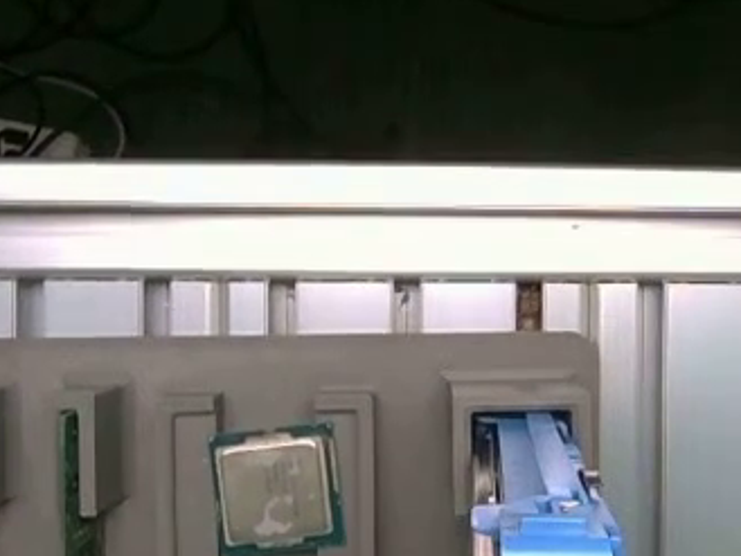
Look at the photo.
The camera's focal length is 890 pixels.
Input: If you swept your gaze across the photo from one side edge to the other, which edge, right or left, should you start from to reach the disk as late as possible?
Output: left
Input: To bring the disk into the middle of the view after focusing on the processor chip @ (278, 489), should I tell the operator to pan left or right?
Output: right
